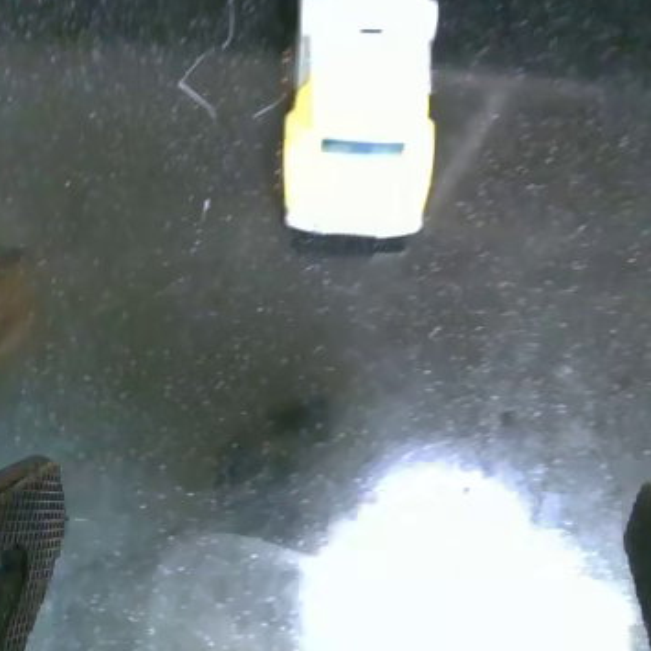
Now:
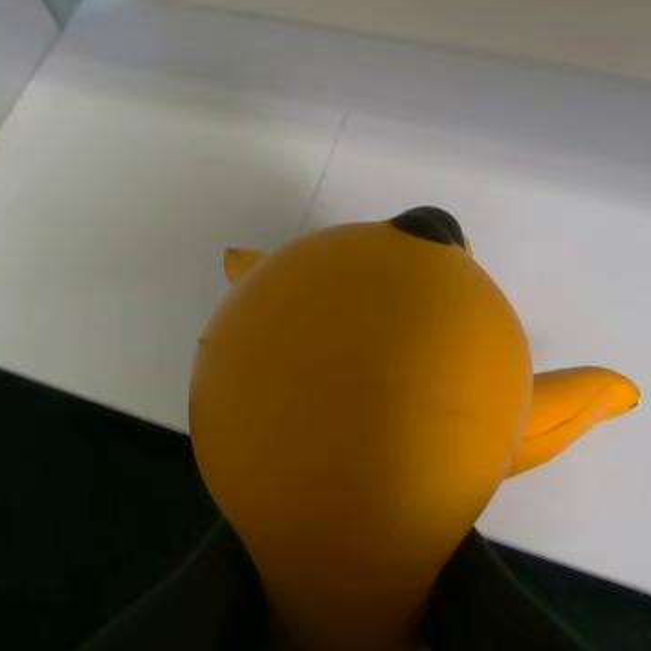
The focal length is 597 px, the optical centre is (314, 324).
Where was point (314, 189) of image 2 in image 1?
out of view
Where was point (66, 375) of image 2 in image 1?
out of view
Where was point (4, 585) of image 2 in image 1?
out of view
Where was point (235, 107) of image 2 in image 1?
out of view
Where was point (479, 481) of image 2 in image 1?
moved
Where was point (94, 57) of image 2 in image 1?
out of view
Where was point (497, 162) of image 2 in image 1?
out of view
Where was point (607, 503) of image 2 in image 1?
out of view
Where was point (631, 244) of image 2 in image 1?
out of view
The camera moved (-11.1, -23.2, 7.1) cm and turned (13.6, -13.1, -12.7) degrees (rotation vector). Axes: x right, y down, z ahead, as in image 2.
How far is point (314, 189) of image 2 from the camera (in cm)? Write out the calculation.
Same point in image 1: out of view, so can't triangulate
Depth ≈ 24.6 cm
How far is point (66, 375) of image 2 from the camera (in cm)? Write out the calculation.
Same point in image 1: out of view, so can't triangulate
Depth ≈ 22.7 cm
